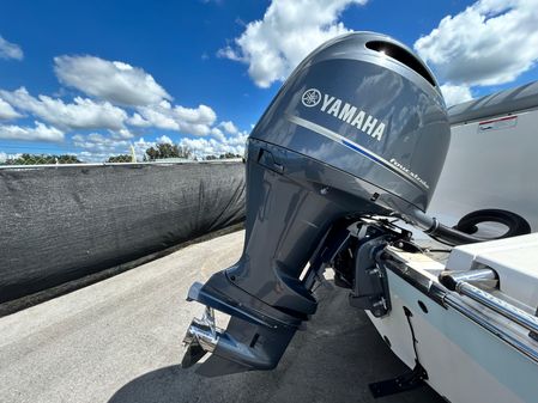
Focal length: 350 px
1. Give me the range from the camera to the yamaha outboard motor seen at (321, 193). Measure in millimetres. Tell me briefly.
The yamaha outboard motor seen at (321, 193) has a depth from the camera of 1412mm.
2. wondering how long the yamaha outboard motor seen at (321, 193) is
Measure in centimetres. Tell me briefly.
The span of the yamaha outboard motor seen at (321, 193) along its longest direction is 160.0cm.
